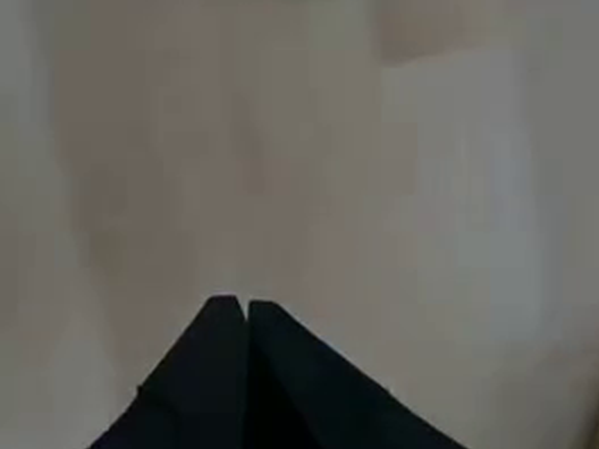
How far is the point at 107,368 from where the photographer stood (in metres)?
0.173

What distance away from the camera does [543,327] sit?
0.765ft

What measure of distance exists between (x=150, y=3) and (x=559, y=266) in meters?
0.143

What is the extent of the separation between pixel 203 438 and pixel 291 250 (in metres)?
0.128

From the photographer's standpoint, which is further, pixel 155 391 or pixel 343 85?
pixel 343 85

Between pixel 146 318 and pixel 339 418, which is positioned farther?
pixel 146 318

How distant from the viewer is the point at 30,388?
0.541 ft

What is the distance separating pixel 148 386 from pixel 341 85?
132 millimetres

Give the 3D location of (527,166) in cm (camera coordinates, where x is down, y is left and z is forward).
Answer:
(-1.7, -6.3, 22.4)

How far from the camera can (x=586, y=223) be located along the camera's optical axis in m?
0.236

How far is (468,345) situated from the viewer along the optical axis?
0.727 feet

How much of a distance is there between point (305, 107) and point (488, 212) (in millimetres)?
65

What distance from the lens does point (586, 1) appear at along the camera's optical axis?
22.6cm

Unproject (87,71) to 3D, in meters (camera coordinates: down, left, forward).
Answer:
(-0.035, 0.049, 0.163)

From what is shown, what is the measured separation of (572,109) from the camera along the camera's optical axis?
0.750 feet

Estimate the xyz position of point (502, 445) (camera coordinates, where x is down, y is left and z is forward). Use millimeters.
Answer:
(65, -58, 231)

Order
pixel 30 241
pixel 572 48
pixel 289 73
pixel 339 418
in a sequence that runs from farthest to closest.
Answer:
pixel 572 48 → pixel 289 73 → pixel 30 241 → pixel 339 418

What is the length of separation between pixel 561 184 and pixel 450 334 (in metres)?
0.056

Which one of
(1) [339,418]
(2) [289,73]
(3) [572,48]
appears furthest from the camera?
(3) [572,48]

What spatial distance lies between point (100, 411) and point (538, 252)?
0.134 metres

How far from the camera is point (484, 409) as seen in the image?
227 mm

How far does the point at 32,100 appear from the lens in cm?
15.8

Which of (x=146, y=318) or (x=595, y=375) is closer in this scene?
(x=146, y=318)
